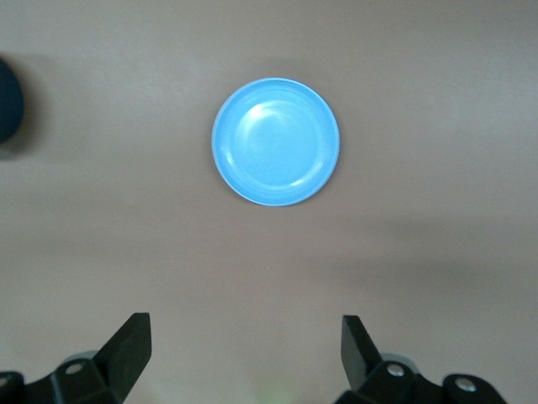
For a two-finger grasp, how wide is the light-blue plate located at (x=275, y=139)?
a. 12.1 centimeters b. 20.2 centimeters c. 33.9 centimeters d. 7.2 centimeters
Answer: b.
